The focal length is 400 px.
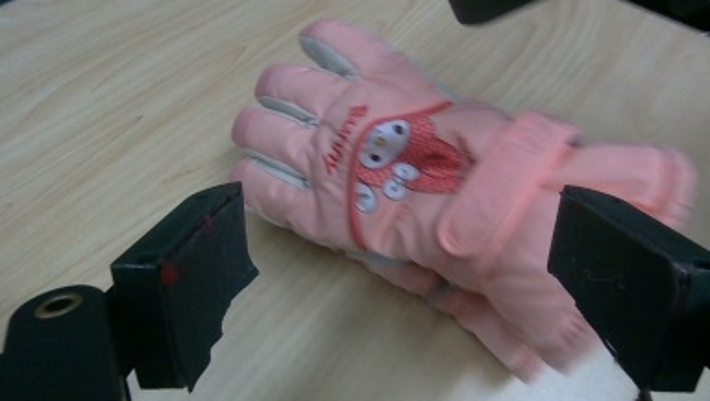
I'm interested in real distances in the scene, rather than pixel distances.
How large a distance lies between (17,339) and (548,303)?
158 millimetres

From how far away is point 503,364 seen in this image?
203 mm

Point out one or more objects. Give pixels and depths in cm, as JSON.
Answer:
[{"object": "glove", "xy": [415, 174], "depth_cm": 18.0}]

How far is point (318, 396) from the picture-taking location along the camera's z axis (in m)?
0.193

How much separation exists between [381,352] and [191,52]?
0.875 feet

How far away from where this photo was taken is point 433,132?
0.179m

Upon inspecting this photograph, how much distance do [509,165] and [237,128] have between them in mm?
138

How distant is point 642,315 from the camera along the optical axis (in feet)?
0.233

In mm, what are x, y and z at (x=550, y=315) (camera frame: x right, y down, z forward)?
(76, 45, 155)

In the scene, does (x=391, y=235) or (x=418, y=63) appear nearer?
(x=391, y=235)

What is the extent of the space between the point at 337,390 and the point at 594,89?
29.4cm

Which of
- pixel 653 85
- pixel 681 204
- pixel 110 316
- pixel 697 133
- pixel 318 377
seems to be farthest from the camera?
pixel 653 85

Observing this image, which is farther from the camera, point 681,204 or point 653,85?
point 653,85

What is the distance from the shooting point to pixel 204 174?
0.844ft

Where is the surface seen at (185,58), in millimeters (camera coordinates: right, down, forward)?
(-132, -112, 314)

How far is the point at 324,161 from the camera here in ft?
0.610

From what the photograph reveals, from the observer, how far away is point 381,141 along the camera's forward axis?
0.593 ft

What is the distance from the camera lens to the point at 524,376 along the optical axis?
199mm
